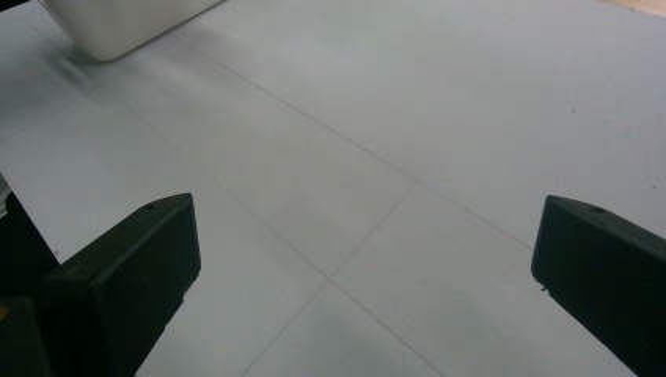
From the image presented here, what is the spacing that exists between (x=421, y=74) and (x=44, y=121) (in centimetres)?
34.6

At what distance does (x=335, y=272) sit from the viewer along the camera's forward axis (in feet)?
0.69

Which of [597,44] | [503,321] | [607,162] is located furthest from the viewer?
[597,44]

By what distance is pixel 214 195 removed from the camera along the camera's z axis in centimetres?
24.9

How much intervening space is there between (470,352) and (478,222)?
0.08m

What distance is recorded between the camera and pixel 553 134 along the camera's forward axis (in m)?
0.25

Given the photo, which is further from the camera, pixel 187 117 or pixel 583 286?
pixel 187 117

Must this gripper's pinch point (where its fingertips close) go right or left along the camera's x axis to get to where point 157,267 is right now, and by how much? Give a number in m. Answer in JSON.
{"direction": "left", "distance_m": 0.045}

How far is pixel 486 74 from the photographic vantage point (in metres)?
0.30

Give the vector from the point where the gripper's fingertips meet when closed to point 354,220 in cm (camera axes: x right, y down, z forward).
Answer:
(0.6, 1.5, 11.5)

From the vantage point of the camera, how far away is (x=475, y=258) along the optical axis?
20.6 cm

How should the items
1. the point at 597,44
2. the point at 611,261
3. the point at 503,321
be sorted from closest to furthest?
the point at 611,261, the point at 503,321, the point at 597,44

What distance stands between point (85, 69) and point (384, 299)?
37.5cm

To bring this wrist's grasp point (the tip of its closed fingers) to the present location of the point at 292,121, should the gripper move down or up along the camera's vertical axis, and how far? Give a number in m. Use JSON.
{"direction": "up", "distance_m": 0.062}

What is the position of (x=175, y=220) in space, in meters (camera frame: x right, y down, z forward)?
(-0.036, 0.007, 0.078)

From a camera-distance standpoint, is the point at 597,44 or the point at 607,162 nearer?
the point at 607,162

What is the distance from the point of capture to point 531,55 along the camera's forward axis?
307mm

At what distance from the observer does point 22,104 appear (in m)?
0.33

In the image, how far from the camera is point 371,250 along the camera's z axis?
0.704 ft

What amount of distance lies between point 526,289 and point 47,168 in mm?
362

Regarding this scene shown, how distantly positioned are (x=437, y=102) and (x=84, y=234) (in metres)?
0.28

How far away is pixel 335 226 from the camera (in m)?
0.23

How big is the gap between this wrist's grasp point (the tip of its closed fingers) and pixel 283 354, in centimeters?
11.7

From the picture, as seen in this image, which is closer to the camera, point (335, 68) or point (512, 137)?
point (512, 137)

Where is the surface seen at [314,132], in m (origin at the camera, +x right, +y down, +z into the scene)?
(-0.014, -0.045, 0.275)

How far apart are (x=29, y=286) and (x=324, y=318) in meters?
0.20

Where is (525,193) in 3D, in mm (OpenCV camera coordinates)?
(129, 4, 227)
